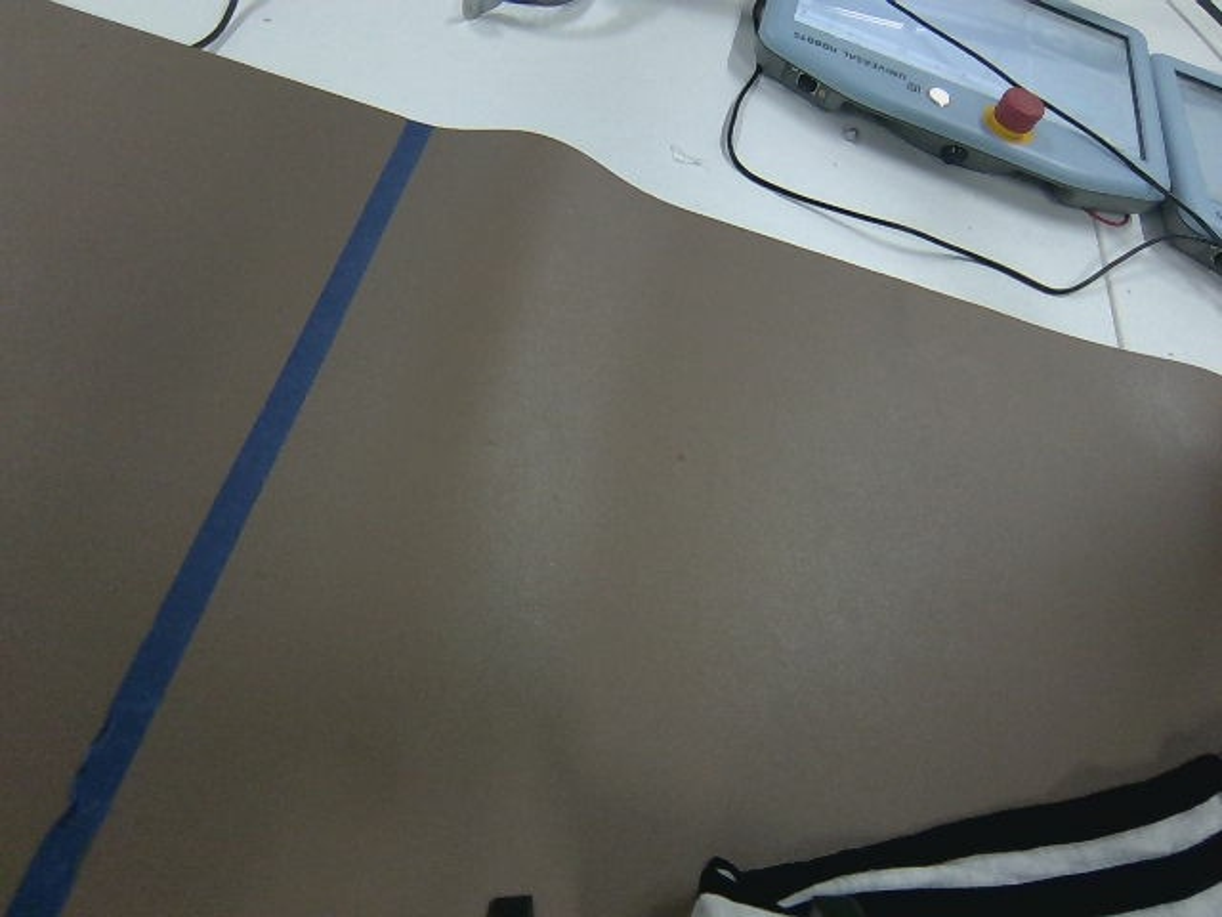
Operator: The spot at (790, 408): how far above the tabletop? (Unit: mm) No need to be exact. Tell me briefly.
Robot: The spot at (790, 408) is 0mm above the tabletop.
